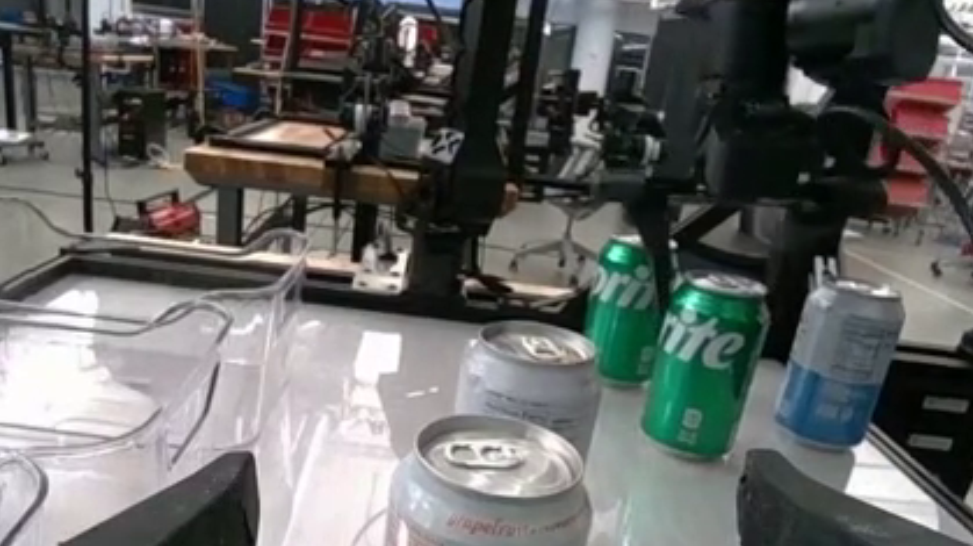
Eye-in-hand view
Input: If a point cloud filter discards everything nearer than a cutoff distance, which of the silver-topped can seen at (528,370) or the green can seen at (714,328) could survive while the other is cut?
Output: the green can
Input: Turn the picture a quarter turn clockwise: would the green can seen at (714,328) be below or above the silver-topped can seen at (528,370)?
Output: below
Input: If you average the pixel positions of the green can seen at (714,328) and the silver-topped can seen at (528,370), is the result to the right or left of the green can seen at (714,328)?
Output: left
